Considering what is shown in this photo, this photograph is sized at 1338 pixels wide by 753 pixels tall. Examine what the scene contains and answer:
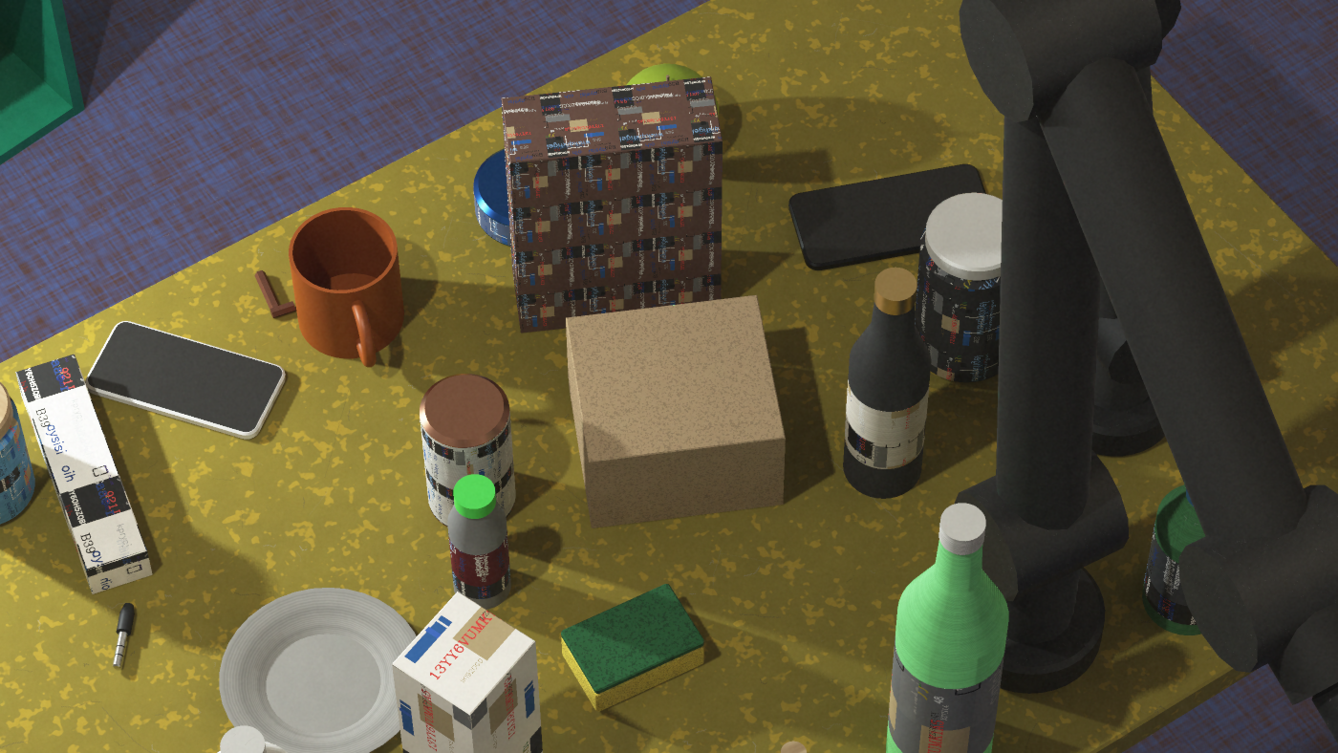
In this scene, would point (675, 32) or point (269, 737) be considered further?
point (675, 32)

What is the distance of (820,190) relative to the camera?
9.782 feet

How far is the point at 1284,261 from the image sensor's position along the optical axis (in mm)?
2949

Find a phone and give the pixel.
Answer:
(185,379)

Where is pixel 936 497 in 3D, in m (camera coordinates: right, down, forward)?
(0.202, 0.092, 2.820)

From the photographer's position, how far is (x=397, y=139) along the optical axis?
386.7 centimetres

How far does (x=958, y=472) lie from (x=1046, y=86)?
0.658 m

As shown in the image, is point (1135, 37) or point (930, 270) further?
point (930, 270)

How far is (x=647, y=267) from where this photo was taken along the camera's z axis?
286.2 cm

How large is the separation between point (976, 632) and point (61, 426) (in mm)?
747

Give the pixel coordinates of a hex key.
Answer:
(271, 296)

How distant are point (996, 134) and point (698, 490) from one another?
1.456 feet

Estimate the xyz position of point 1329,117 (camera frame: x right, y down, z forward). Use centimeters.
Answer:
(68.8, -27.0, 387.9)

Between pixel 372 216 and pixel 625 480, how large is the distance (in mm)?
302

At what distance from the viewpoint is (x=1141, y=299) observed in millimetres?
2237

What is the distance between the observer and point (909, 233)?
295.6 centimetres

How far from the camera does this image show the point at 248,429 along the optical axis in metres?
2.850

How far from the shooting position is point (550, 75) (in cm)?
391.7

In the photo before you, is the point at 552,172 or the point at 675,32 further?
the point at 675,32
